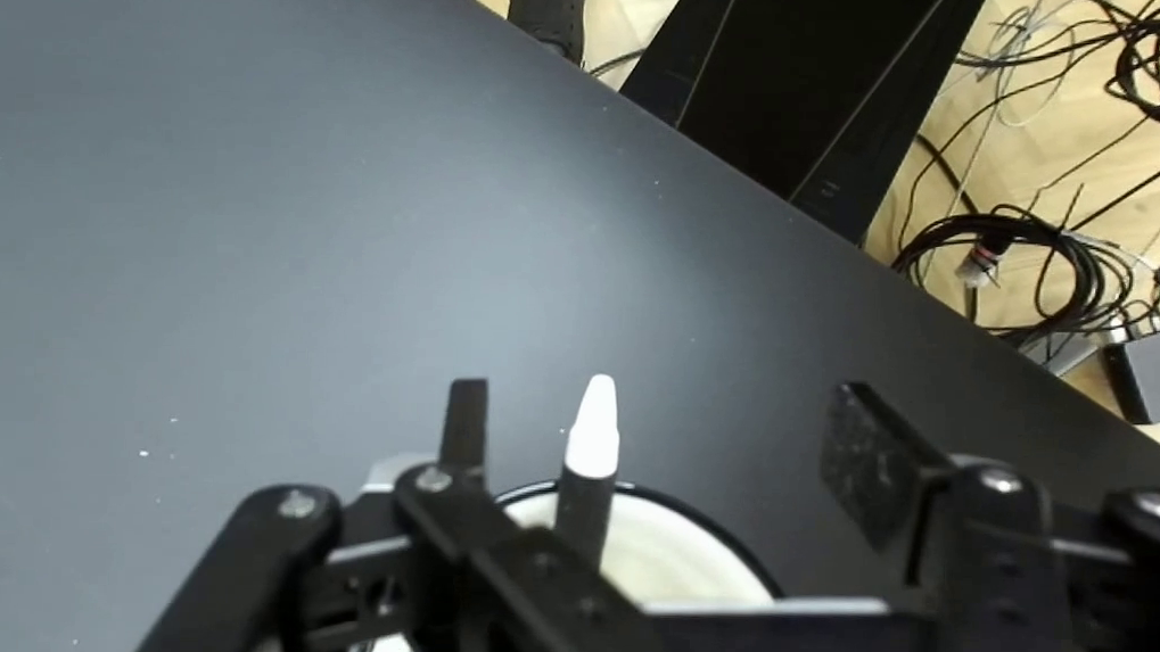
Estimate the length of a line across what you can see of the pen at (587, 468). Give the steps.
Real size ≈ 1.1 cm
Edge pixels: (562, 464), (616, 473)
Apparent size = √((616 - 562)² + (473 - 464)²) = 55 px
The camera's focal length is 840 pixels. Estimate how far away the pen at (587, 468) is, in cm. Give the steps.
Depth = focal length × real size / apparent size = 840 × 1.1 / 55 = 16.8 cm
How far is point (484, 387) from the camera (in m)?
0.15
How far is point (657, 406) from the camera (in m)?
0.28
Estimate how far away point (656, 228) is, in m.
0.31
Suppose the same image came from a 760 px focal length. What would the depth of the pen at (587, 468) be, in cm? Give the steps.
Depth = focal length × real size / apparent size = 760 × 1.1 / 55 = 15.2 cm
